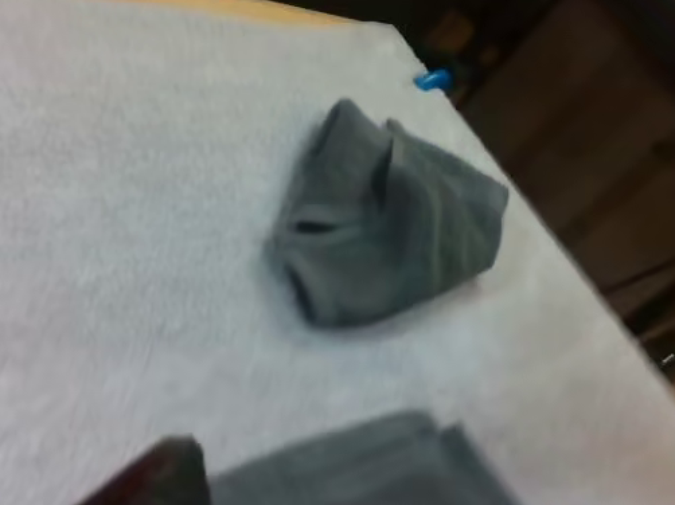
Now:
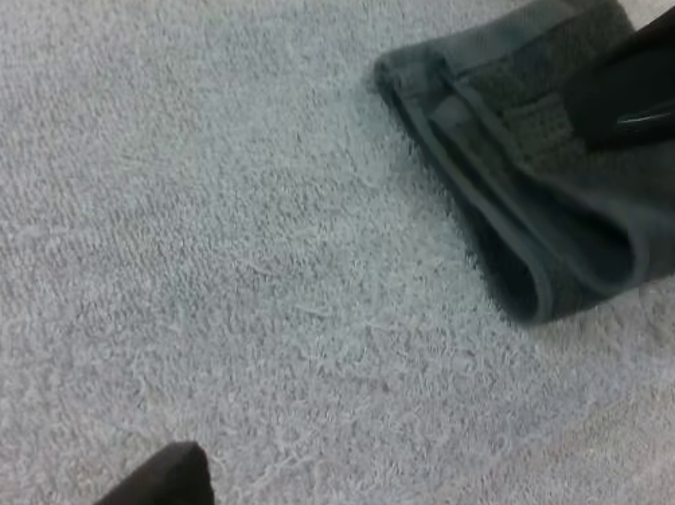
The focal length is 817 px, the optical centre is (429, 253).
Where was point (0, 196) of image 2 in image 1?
out of view
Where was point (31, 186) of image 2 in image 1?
out of view
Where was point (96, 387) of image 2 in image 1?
out of view
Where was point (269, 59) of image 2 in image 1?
hidden
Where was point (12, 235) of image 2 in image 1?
out of view
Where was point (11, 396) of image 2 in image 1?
out of view
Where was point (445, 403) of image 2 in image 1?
out of view
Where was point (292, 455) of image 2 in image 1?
out of view
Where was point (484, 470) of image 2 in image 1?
out of view
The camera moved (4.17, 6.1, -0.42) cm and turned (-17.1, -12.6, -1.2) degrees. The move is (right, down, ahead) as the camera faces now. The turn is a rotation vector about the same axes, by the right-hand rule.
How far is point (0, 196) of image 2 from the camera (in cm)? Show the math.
Same point in image 1: out of view, so can't triangulate
Depth ≈ 25.7 cm
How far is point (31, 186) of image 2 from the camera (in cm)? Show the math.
Same point in image 1: out of view, so can't triangulate
Depth ≈ 26.3 cm
